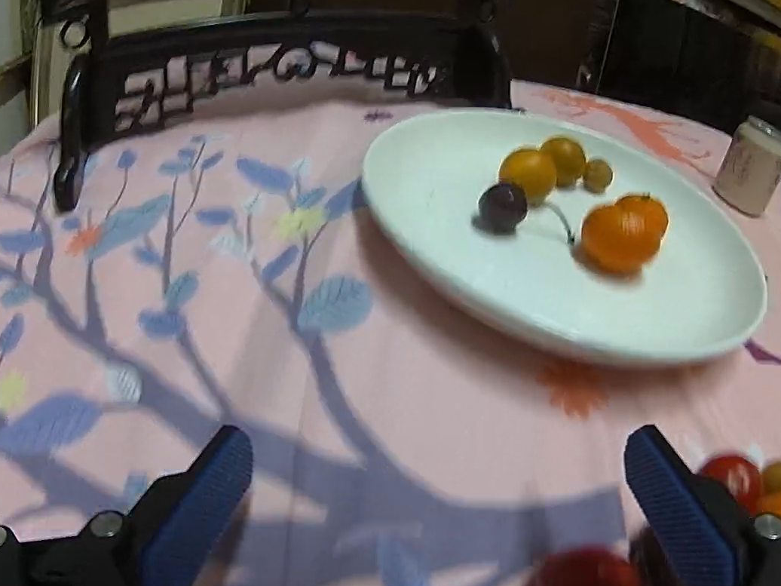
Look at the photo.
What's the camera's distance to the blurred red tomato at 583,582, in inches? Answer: 4.4 in
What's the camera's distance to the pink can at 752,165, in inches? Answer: 14.2 in
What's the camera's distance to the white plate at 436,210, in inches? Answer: 10.6 in
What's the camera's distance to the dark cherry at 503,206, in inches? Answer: 9.8 in
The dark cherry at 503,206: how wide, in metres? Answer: 0.027 m
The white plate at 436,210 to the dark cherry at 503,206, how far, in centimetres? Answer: 4.3 cm
